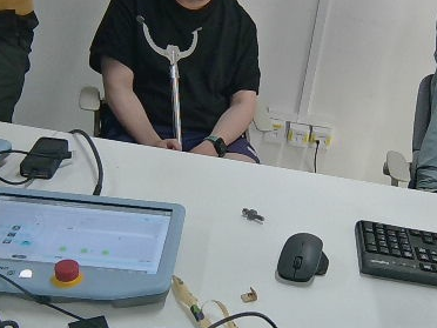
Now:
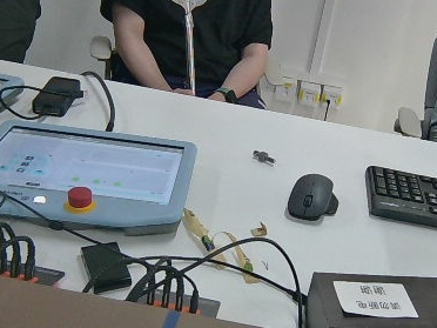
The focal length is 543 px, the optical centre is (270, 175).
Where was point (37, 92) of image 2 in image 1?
[24, 155]
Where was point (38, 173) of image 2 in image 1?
[24, 244]
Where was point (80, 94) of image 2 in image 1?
[68, 155]
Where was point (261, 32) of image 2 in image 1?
[249, 79]
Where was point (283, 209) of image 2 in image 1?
[273, 272]
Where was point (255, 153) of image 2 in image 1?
[244, 211]
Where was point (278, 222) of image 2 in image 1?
[269, 286]
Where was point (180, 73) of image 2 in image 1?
[169, 123]
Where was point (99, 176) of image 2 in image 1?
[86, 245]
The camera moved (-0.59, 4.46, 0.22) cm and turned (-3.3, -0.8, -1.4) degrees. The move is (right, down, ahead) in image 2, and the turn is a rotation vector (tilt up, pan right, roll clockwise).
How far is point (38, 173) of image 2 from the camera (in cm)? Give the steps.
Same point in image 1: (24, 244)
Lens distortion: small
Corrected for the turn = (24, 244) rotated by (3.3, 0.8, 1.4) degrees = (33, 206)
Shift in y = 206 - 173 = 33 px
Pixels from centre = 206 - 175 = 31 px
Depth = (focal length · move down - pixels from centre · move ahead) / shift = (543 · 4.46 - 31 · 0.22) / 33 = (2421.78 - 6.82) / 33 = 2414.96 / 33 = 73.2 cm
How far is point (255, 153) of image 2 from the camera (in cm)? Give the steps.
Same point in image 1: (244, 211)
Lens distortion: small
Corrected for the turn = (244, 211) rotated by (3.3, 0.8, 1.4) degrees = (251, 179)
Shift in y = 179 - 153 = 26 px
Pixels from centre = 179 - 175 = 4 px
Depth = (focal length · move down - pixels from centre · move ahead) / shift = (543 · 4.46 - 4 · 0.22) / 26 = (2421.78 - 0.88) / 26 = 2420.9 / 26 = 93.1 cm
